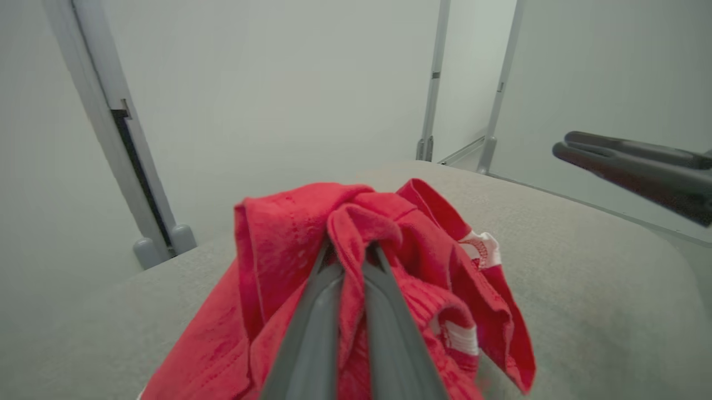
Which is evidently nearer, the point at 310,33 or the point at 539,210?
the point at 539,210

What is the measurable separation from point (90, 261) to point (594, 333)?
0.77m

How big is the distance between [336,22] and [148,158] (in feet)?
1.77

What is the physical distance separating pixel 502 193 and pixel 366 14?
23.70 inches

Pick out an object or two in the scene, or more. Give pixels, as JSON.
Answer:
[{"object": "garment", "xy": [278, 239]}]

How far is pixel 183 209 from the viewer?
22.96 inches

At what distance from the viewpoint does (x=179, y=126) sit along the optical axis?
520 millimetres

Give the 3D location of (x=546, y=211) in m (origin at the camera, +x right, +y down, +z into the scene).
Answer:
(0.331, -0.001, 0.469)

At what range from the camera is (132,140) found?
0.48m

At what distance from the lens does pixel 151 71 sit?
1.498ft

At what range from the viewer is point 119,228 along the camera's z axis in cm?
50.8

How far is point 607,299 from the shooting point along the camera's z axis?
0.29 meters

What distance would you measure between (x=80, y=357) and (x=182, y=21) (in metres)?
0.53

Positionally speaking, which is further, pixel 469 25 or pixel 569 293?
pixel 469 25

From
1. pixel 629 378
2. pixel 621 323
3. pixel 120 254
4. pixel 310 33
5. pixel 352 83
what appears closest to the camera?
pixel 629 378

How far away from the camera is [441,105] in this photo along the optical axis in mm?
1133

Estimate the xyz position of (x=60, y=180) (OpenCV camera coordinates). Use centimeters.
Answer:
(-48.6, -5.2, 42.0)

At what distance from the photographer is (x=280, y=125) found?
67.4 centimetres
